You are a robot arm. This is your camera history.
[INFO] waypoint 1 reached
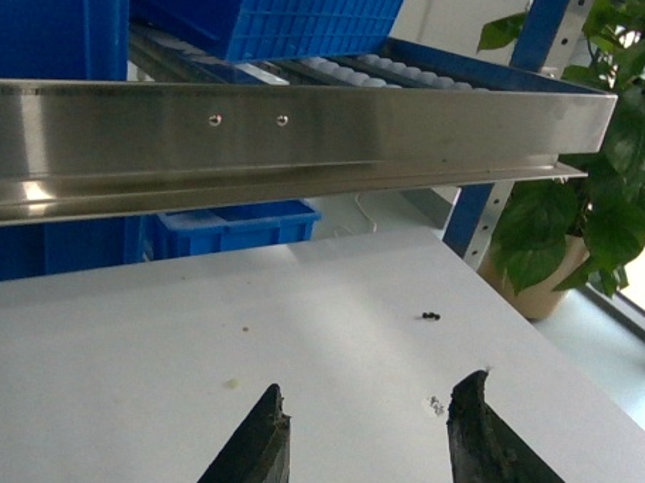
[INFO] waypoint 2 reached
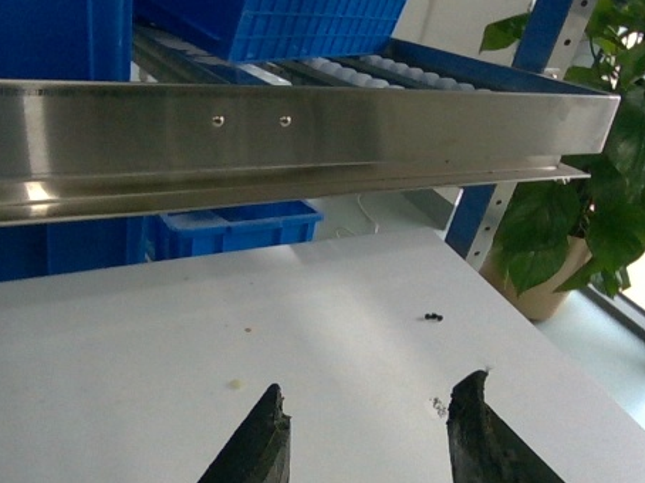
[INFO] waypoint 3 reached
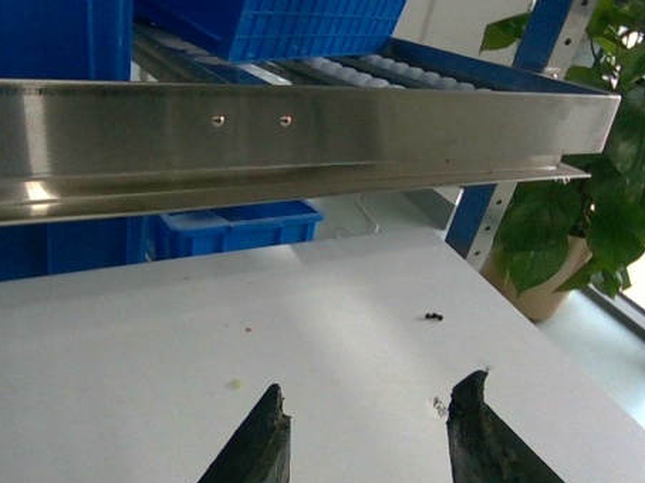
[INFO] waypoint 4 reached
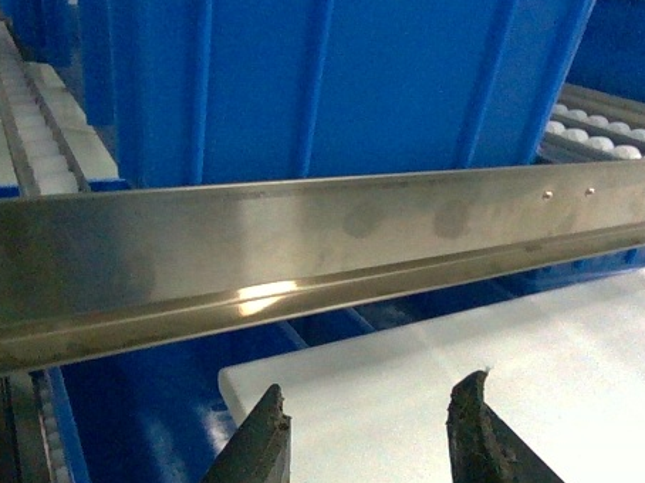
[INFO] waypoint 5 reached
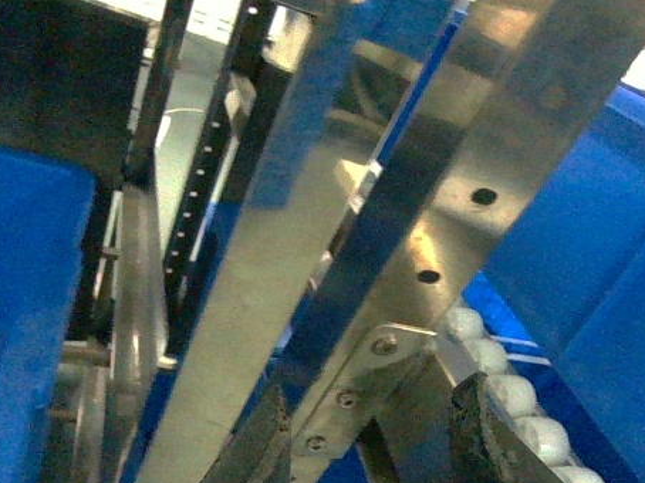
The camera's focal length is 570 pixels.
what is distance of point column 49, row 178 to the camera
About 16 inches.
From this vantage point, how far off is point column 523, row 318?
About 17 inches.
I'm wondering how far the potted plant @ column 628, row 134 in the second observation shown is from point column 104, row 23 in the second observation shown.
About 42 inches.
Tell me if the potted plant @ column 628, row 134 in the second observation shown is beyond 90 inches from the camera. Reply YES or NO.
NO.
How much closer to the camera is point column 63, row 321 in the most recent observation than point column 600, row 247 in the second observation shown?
39 inches.
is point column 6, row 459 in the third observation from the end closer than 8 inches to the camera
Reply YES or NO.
NO.
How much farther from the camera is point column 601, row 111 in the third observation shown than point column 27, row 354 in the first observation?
10 inches.
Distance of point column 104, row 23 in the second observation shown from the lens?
About 15 inches.
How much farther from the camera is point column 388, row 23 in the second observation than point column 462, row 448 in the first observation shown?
33 inches.
